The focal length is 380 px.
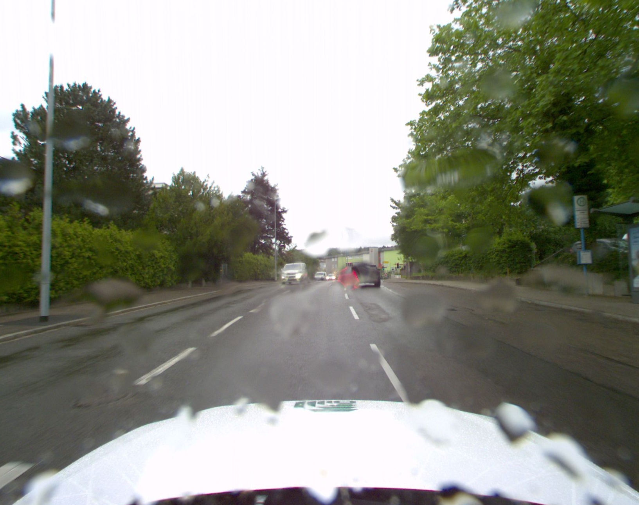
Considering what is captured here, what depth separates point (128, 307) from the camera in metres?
13.8

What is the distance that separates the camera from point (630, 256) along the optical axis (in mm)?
11241

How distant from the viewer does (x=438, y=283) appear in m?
24.9

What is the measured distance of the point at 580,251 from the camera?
13.2 meters

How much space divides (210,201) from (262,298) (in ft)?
44.7

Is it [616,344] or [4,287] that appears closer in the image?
[616,344]

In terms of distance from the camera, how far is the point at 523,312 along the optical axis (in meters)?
10.8

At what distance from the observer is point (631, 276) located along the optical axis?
1121 cm

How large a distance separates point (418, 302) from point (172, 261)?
15.8 meters

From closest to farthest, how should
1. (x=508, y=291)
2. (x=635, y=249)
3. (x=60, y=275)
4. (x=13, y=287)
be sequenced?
(x=635, y=249), (x=13, y=287), (x=60, y=275), (x=508, y=291)

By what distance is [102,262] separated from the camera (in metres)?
16.6

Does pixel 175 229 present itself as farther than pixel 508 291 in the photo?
Yes

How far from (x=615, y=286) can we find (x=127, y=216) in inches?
965

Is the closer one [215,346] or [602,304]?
[215,346]

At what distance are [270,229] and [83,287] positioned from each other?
3847cm

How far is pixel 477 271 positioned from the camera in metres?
24.3

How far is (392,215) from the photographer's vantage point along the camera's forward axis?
44538mm

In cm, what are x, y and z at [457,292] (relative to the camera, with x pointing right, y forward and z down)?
(656, 1805, 189)

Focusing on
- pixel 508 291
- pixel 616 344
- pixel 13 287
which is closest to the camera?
pixel 616 344

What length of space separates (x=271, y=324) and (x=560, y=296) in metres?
10.8

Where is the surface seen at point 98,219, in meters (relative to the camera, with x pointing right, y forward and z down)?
(-12.27, 21.10, -1.82)

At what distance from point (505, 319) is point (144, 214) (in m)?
23.3

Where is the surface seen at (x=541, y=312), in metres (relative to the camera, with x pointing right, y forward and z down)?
(6.39, 10.89, 1.70)
